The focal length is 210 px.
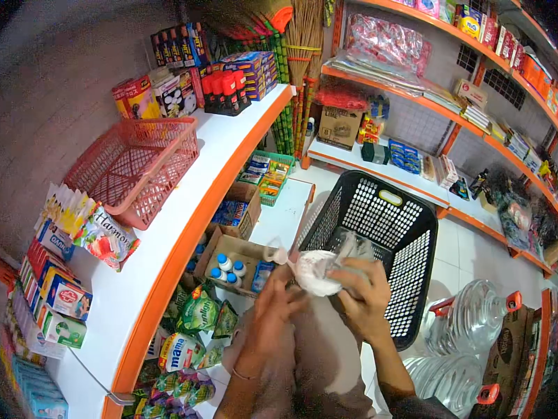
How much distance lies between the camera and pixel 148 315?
23.0 centimetres

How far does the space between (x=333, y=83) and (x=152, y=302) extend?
131.8 cm

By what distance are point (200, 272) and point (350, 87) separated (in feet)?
3.891

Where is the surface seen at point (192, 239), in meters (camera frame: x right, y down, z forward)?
(-0.135, 0.047, 0.314)

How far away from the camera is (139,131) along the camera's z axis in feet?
1.324

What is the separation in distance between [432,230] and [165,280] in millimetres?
845

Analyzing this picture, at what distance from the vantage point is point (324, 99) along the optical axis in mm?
955

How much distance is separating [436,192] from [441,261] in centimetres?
39.7

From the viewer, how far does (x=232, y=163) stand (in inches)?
15.26

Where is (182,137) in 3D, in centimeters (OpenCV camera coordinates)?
(-16.0, -12.1, 31.5)

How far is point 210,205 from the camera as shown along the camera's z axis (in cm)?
34.5

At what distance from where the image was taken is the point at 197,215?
31.9 centimetres

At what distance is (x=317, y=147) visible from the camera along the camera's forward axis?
1.136m

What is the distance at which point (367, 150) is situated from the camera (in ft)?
3.623

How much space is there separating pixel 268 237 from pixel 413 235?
24.49 inches

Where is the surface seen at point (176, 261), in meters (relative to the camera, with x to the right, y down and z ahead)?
(-0.152, 0.077, 0.283)

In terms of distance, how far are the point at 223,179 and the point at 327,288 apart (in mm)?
249

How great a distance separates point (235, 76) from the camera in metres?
0.455
